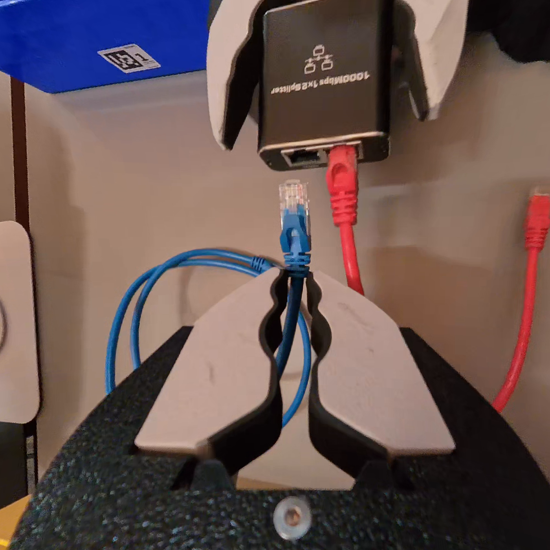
[request] Is the distance from the camera to pixel (339, 11) smaller than the distance from the camera to pixel (300, 457)?
[reply] yep
[request] Depth-wise, pixel (406, 248) or pixel (42, 59): which comes first?
[reply] pixel (406, 248)
[request] How far off is pixel (129, 494) from pixel (193, 131)? I need it in mm. Number only.
[reply] 307
[request] What's the 3D distance pixel (300, 457) to pixel (226, 369)? I need it in mm. Number only.
[reply] 226
[request] Under 700 mm from the camera, pixel (193, 131)?
[reply] yep
